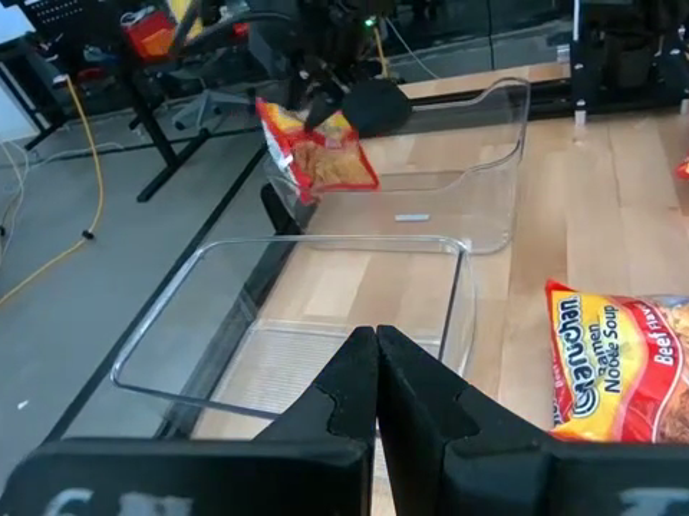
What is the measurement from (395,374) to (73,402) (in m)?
1.96

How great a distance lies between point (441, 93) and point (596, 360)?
51.8 centimetres

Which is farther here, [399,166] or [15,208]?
[15,208]

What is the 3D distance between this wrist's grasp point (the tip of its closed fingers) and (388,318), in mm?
321

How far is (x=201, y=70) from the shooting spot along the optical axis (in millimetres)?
3639

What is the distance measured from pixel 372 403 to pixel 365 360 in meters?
0.02

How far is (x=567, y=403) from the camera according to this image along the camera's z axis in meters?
0.29

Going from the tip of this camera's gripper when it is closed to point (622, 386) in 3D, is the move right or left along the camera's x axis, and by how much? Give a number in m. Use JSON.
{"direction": "right", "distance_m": 0.158}

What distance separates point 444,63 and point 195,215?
75.81 inches

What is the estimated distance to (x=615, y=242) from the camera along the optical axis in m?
0.42

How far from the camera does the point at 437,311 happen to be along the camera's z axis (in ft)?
1.37

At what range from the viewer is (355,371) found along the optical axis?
0.08m

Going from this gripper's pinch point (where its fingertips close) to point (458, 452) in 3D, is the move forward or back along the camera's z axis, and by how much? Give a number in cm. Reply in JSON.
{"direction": "back", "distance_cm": 5.4}

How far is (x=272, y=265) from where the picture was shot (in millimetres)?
522

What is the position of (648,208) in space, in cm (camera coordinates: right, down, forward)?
(28.3, -4.6, 44.0)

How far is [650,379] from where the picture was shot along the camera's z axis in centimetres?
27.3

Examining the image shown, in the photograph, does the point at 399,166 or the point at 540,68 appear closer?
the point at 399,166

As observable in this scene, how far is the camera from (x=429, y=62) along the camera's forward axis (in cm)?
321.5

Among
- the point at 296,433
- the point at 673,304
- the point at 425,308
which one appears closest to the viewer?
the point at 296,433

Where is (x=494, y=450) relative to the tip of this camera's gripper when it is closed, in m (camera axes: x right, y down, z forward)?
(0.009, 0.000, -0.062)

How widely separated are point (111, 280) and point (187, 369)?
6.926 ft

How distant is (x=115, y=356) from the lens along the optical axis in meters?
1.82

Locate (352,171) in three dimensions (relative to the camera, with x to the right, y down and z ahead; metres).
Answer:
(0.008, -0.097, 0.524)

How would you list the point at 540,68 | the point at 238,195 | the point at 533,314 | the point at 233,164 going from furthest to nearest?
the point at 233,164, the point at 238,195, the point at 540,68, the point at 533,314

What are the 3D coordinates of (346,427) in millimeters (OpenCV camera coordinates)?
(0, 22, 60)

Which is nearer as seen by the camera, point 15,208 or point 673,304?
point 673,304

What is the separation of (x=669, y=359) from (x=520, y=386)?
97 millimetres
